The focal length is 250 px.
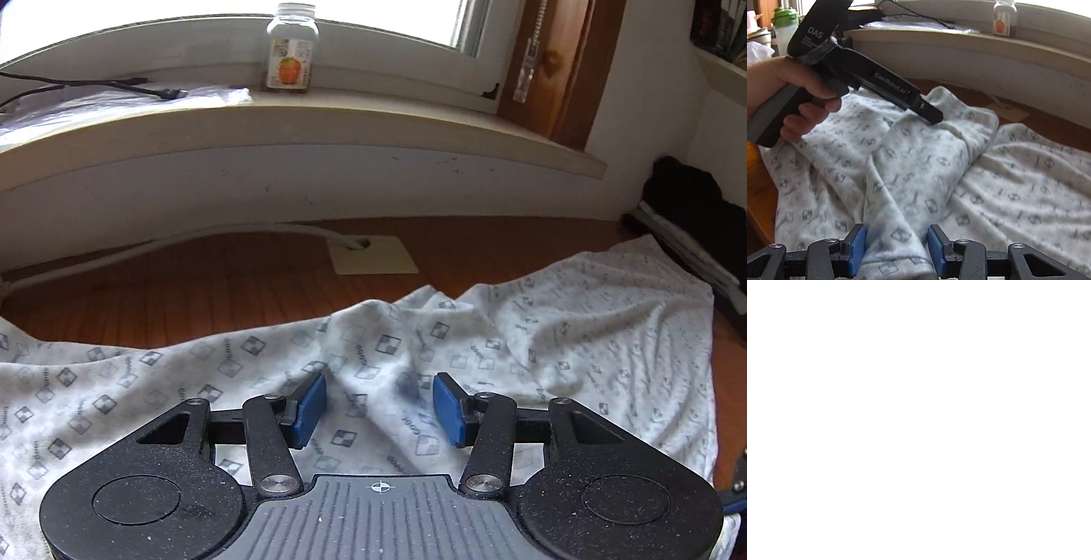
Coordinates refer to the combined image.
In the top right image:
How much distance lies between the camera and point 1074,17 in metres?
0.392

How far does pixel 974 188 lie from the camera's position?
0.732 ft

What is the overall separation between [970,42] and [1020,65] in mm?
98

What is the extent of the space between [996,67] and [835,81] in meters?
0.314

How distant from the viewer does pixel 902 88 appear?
0.244 m

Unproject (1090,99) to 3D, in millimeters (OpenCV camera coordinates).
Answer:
(291, -77, 354)

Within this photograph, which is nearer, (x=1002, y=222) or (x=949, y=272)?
(x=949, y=272)

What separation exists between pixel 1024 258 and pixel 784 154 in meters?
0.260

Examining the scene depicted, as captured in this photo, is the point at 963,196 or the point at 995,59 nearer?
the point at 963,196

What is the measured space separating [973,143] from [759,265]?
0.724 ft

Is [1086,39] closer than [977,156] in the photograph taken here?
No

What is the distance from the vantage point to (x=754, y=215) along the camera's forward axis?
218 millimetres

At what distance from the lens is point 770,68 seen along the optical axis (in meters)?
0.231

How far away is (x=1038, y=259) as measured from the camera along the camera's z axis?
0.077 meters

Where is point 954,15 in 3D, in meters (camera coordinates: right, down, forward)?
(0.089, -0.301, 0.558)

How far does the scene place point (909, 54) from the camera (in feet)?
1.837

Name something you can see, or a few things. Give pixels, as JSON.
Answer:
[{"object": "garment", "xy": [1043, 188]}]

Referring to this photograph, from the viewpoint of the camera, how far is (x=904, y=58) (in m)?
0.573
